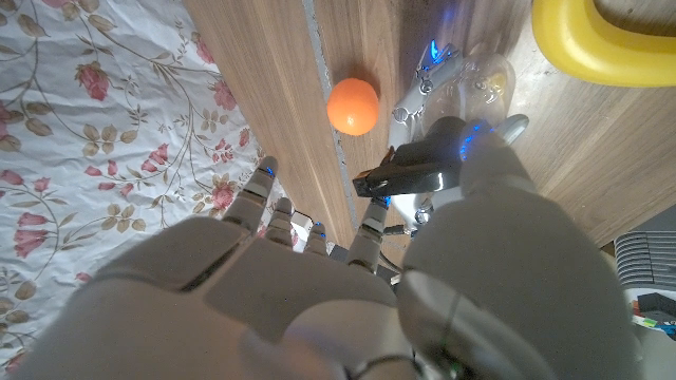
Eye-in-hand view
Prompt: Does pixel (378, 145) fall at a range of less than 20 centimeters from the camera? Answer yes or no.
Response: no

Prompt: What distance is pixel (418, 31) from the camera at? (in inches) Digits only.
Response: 10.5

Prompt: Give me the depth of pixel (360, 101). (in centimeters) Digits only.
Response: 31.7

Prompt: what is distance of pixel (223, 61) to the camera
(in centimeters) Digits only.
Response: 45.9

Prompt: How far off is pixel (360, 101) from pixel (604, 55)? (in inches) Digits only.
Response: 8.9

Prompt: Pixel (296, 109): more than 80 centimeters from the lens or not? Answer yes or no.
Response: no

